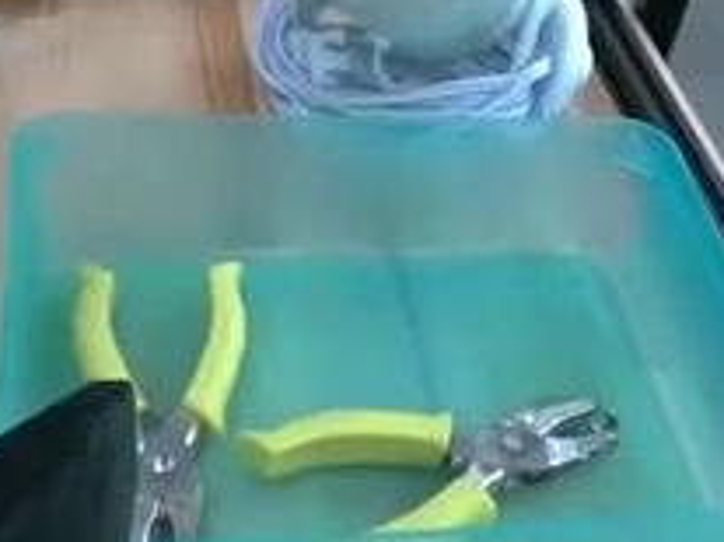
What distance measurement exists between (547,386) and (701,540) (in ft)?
0.36

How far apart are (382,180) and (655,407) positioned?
13.8cm

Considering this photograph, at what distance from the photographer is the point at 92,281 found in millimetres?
422

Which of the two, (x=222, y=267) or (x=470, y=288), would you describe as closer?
(x=222, y=267)

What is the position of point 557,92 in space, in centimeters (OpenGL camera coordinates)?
(8.6, 7.9, -50.2)

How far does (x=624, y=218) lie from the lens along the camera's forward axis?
0.48m

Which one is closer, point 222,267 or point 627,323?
point 222,267

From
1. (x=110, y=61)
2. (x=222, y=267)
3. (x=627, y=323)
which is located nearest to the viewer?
(x=222, y=267)

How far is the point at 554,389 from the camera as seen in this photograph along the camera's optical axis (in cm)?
43.8

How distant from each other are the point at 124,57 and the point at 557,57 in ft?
0.69

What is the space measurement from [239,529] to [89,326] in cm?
9.1

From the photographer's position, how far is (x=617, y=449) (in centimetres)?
42.0

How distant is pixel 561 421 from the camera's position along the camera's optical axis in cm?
41.0

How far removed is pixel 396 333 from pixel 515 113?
117mm

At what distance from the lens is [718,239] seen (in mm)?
416

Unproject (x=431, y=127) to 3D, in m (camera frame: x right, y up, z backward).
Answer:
(0.027, 0.055, -0.441)

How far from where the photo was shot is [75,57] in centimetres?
55.1

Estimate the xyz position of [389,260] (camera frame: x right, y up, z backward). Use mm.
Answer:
(12, 5, -478)

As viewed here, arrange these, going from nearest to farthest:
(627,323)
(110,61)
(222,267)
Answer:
(222,267) < (627,323) < (110,61)

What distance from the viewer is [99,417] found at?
96 millimetres

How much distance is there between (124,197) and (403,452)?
146 mm

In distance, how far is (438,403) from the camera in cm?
42.5
